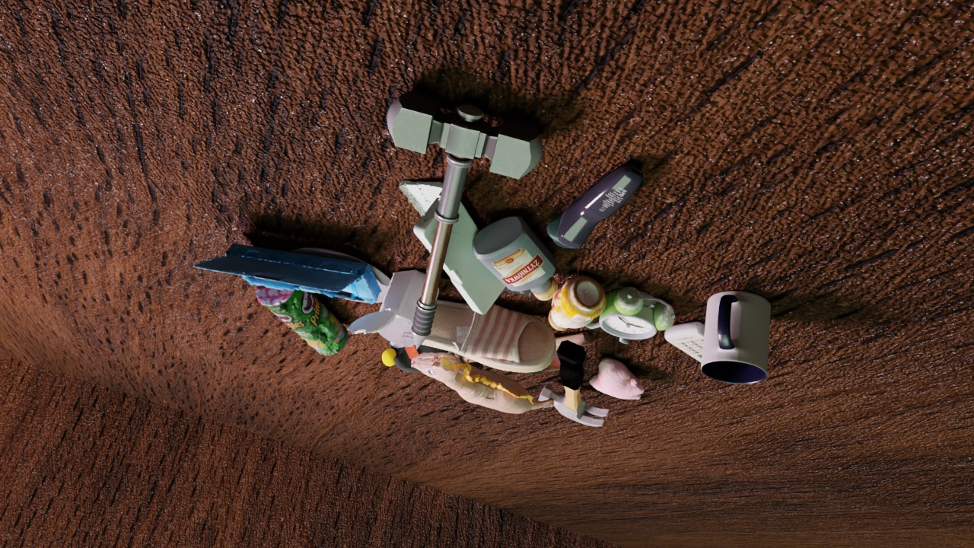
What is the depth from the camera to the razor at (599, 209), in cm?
75.1
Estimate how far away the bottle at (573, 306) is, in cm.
96.8
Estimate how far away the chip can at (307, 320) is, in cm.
124.4
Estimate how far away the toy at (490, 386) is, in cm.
118.2
